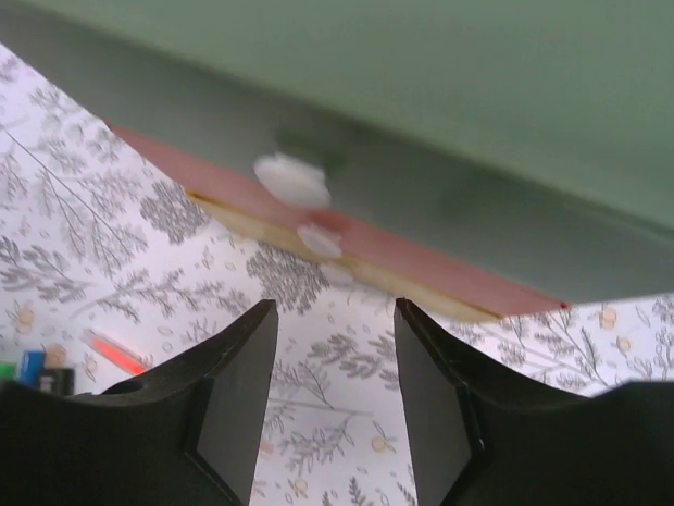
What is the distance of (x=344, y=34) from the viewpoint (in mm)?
83

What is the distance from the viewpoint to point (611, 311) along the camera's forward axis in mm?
280

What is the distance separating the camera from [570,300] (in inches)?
5.27

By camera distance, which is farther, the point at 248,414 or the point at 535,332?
the point at 535,332

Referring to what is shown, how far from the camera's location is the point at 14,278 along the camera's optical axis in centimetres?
31.4

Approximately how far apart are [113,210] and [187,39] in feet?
0.894

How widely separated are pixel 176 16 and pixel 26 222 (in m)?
0.313

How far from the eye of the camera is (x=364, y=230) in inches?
6.19

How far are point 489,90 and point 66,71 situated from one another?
0.114 m

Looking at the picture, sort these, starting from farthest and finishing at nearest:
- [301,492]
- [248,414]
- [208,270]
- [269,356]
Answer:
[208,270] > [301,492] > [269,356] > [248,414]

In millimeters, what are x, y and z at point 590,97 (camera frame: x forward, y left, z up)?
(77, -46, 28)

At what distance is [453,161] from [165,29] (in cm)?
6.3

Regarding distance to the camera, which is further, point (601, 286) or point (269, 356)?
point (269, 356)

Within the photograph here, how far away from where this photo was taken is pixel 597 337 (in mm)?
277

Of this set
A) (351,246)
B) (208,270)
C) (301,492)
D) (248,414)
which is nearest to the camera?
(248,414)

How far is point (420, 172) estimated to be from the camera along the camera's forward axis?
0.297 ft

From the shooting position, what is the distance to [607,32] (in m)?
0.079

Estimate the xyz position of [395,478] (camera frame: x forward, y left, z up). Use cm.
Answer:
(26.8, -3.7, -14.3)

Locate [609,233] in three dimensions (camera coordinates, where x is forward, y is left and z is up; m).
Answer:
(0.081, -0.052, 0.004)

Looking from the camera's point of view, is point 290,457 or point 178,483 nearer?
point 178,483

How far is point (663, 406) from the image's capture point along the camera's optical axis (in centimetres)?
3.2

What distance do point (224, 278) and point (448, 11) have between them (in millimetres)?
251

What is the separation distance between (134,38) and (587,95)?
0.089m
